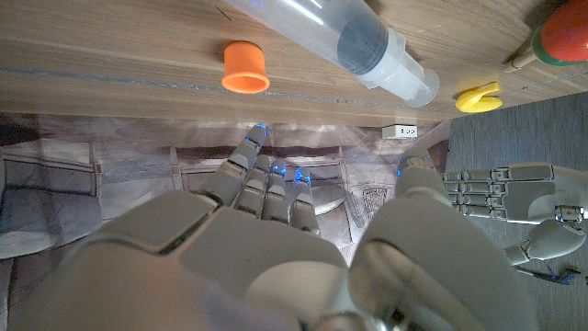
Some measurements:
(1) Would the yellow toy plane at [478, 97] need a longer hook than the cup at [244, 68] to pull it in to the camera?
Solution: yes
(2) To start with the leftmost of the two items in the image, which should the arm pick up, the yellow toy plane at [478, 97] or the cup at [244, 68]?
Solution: the cup
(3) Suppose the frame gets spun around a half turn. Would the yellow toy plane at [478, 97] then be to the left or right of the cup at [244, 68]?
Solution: left
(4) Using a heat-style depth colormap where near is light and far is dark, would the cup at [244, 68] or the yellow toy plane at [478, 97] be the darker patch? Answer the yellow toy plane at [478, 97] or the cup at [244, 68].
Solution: the yellow toy plane
